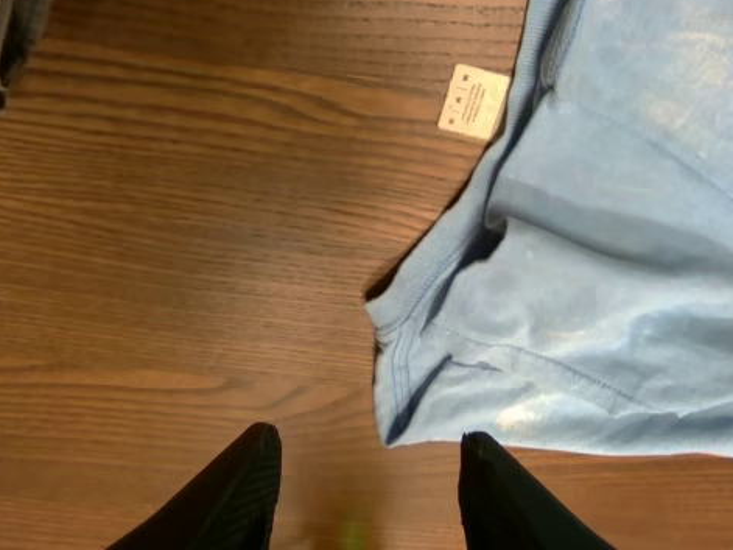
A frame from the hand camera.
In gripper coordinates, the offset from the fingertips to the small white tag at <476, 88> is 4.1 centimetres right, 4.9 centimetres up and 14.3 centimetres forward.
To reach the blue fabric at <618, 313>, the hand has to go right.
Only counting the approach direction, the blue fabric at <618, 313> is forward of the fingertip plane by 15.2 centimetres.
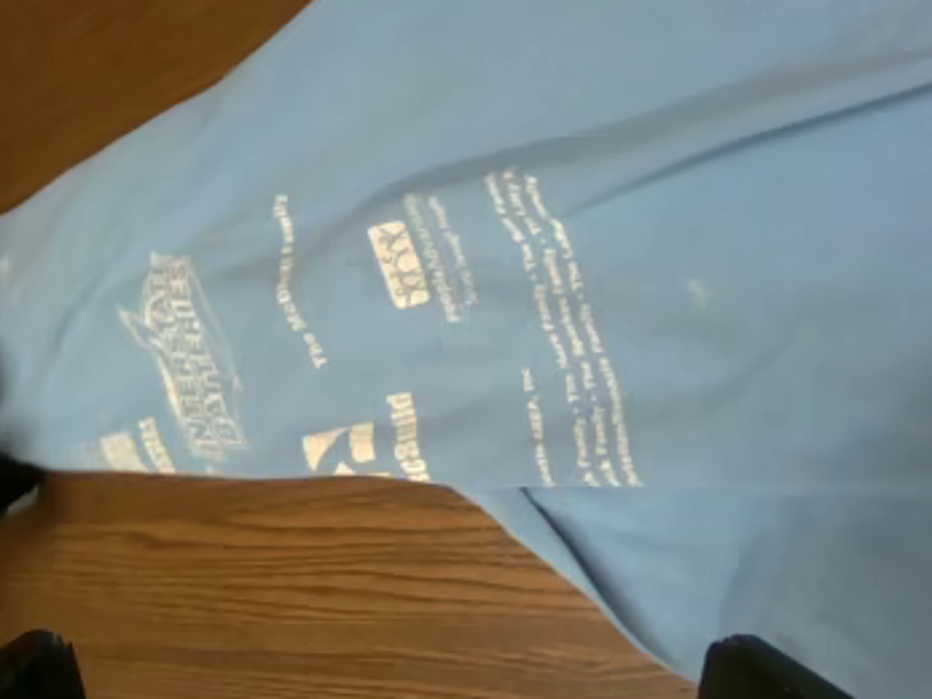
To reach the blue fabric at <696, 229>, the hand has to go right.
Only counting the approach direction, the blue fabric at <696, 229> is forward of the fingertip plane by 26.5 centimetres.
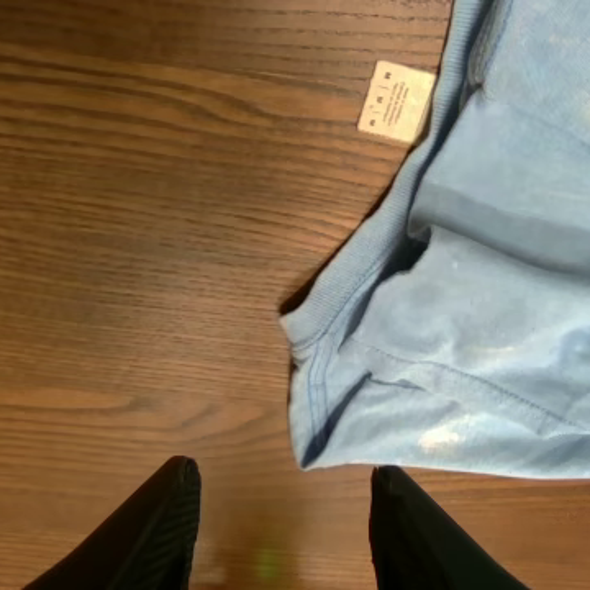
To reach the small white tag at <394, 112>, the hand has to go right.
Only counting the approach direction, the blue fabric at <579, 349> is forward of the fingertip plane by 15.6 centimetres.
